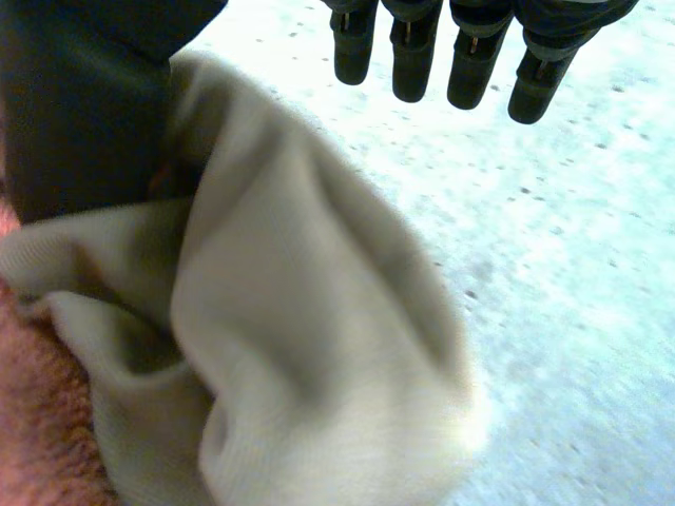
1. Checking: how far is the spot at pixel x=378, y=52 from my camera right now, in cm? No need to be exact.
51
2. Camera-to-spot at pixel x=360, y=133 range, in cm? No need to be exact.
51
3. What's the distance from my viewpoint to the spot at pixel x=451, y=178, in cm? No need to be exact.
51
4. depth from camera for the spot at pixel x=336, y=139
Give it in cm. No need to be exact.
51
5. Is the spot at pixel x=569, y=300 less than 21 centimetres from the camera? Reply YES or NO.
NO
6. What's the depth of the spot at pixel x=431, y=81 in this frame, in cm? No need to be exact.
51
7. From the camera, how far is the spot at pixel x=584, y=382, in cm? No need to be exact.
50
